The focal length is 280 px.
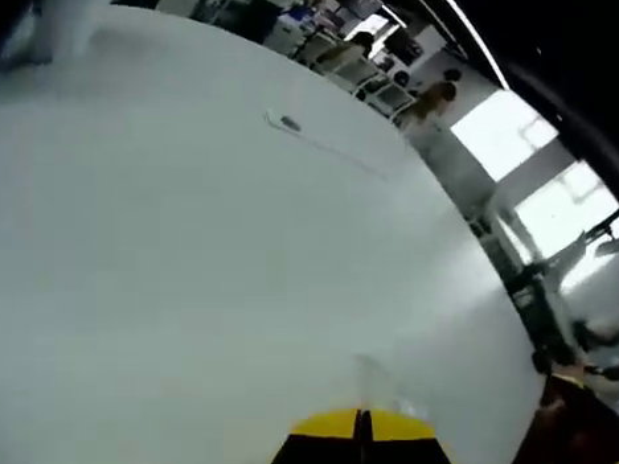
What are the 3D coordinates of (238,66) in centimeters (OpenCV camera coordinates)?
(-16.3, -34.8, 50.3)

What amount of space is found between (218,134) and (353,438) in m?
0.32

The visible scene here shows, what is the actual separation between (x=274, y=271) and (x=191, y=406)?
0.13 meters

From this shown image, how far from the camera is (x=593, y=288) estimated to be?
2316 mm

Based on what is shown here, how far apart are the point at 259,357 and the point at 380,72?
3.05m

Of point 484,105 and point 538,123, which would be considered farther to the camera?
point 484,105

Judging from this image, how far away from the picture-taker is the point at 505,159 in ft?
12.60

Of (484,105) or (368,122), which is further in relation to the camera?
(484,105)

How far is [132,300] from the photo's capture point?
0.14m

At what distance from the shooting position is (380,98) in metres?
2.84

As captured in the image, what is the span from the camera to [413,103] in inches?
113.84

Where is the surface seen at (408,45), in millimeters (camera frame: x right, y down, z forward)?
(1057, -2409, 2801)

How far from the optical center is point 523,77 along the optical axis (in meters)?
3.05

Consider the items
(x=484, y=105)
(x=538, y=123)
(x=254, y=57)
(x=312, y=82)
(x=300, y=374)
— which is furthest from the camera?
(x=484, y=105)

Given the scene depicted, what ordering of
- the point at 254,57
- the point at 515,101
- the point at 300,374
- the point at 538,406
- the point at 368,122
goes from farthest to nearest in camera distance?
the point at 515,101, the point at 368,122, the point at 254,57, the point at 538,406, the point at 300,374

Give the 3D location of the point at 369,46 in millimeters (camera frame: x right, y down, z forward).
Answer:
(462, -1820, 2243)

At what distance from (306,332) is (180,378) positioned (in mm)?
103

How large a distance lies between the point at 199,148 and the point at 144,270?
15.5cm

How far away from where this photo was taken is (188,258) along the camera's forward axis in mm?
187

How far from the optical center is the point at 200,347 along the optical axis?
15.1cm

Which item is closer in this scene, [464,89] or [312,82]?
[312,82]

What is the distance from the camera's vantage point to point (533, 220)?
3373 millimetres

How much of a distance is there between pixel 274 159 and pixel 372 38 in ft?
8.72
